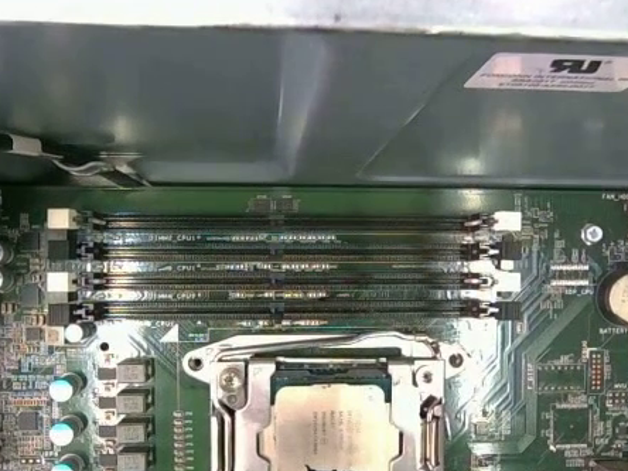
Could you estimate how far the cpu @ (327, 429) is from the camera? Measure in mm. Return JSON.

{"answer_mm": 192}

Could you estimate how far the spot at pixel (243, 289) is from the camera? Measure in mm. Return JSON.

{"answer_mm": 199}

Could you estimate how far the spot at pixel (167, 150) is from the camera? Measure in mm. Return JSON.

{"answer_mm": 163}

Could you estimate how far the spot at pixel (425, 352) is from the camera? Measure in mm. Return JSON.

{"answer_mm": 202}

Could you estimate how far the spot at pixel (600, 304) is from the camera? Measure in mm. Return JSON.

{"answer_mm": 210}

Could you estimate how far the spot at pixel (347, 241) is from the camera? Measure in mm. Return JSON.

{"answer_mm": 203}

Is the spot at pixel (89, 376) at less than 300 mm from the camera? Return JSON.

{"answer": true}

